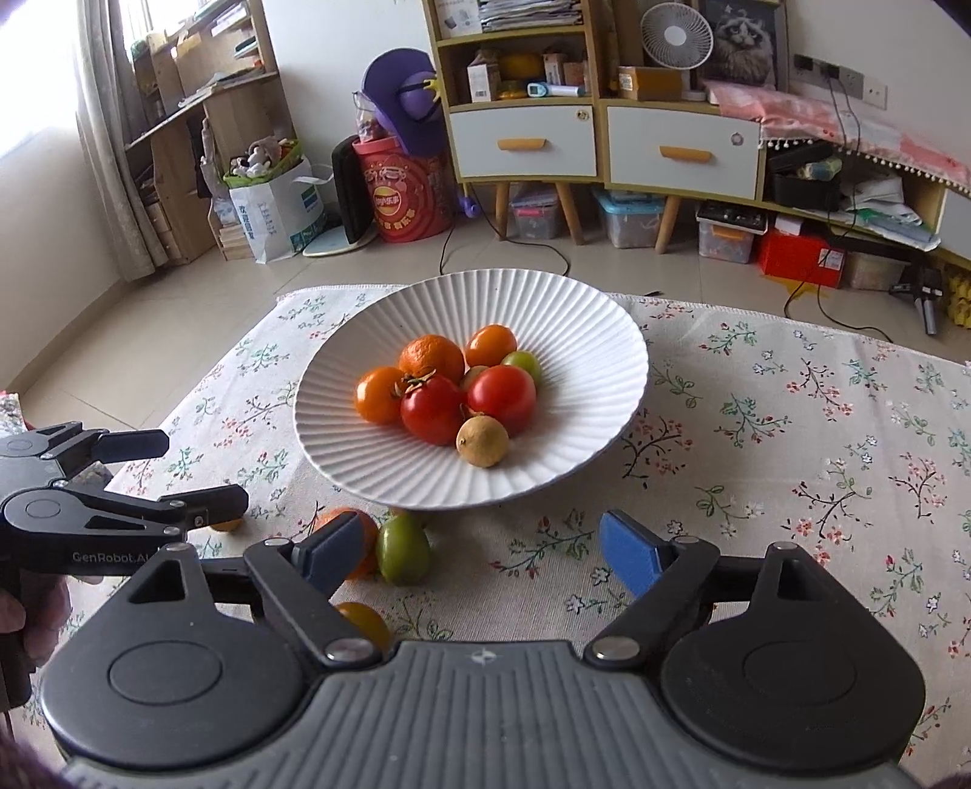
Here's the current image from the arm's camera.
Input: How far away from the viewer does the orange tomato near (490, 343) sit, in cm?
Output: 27.7 centimeters
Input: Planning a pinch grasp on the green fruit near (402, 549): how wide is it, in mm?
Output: 25 millimeters
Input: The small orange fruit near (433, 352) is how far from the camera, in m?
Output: 0.259 meters
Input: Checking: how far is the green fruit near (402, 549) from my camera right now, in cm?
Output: 19.7 centimeters
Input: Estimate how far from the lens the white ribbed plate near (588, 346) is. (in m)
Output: 0.270 meters
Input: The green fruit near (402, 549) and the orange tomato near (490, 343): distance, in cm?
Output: 13.8 centimeters
